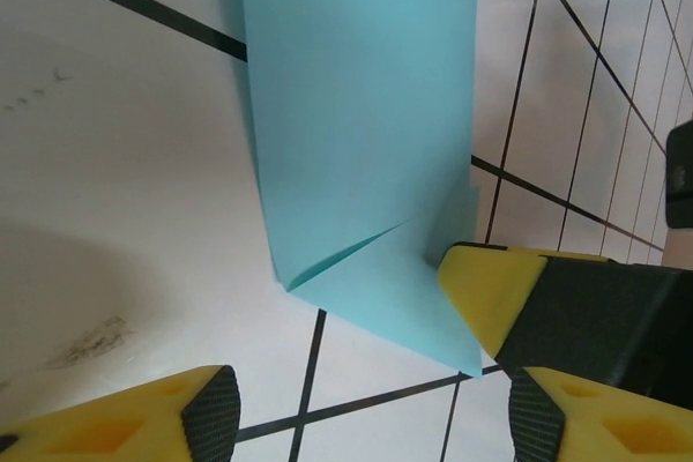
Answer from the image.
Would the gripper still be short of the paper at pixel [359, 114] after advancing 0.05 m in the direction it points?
Yes.
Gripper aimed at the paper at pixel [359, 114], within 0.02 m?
No.
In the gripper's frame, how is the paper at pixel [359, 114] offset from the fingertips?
0.004 m left, 0.039 m up, 0.073 m forward.
